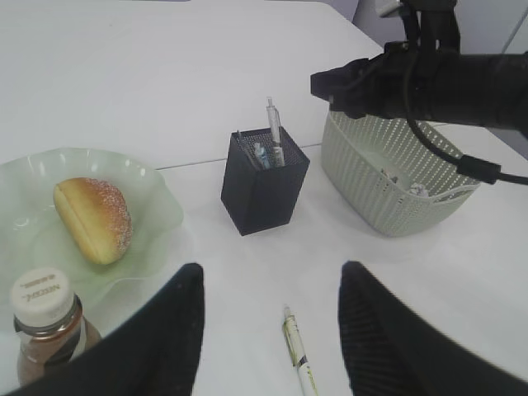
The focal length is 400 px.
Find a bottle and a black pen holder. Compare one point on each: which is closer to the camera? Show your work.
Bottle: at (52, 327), depth: about 24.1 cm
Black pen holder: at (259, 195), depth: about 46.4 cm
Comparison: 24.1 < 46.4
Closer to the camera: bottle
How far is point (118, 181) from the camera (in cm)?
48.6
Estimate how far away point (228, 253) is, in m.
0.483
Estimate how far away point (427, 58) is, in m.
0.356
